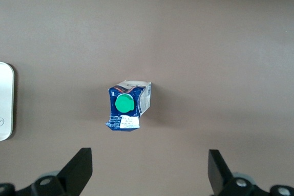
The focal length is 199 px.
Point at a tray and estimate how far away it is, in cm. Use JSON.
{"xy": [4, 101], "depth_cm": 54.0}
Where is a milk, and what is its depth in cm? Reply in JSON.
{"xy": [126, 106], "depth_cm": 34.6}
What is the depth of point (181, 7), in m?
0.524
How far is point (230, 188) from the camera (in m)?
0.100
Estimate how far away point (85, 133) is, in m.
0.556
